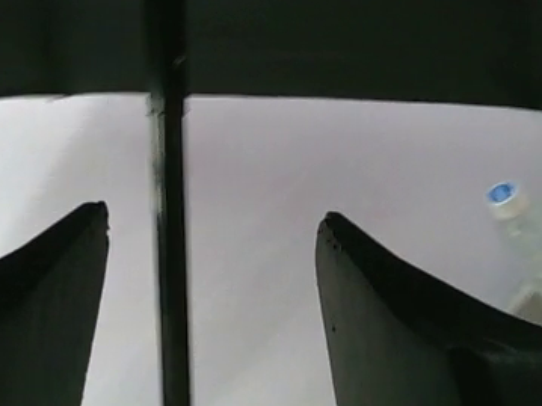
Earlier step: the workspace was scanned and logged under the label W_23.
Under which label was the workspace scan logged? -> The workspace scan was logged under the label W_23.
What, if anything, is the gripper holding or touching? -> The gripper doesn't appear to be holding anything, though a dark upright bar is visible between its two fingers.
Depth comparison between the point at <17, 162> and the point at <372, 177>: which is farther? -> The point at <372, 177>
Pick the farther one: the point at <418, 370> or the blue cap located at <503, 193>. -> The blue cap located at <503, 193>
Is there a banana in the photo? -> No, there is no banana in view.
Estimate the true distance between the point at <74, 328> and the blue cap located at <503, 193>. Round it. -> 0.53 m
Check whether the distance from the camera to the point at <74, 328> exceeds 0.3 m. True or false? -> False
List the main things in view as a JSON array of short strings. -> ["two dark gripper fingers", "dark vertical bar", "dark horizontal band", "pale surface", "clear object with a blue and white top"]
